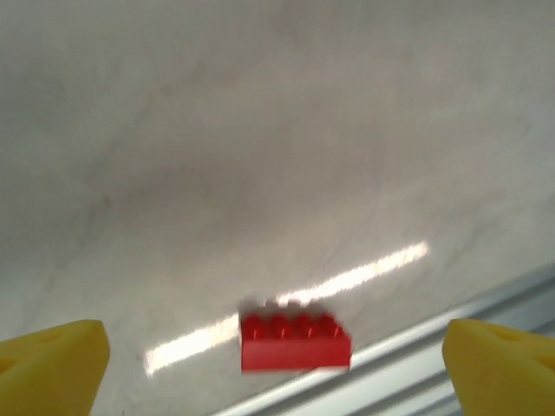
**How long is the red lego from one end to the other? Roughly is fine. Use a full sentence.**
Tip to tip, the red lego measures about 0.06 meters.

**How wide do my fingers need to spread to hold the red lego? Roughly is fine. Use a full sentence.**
From the image, the width of the red lego is estimated at 0.03 meters.

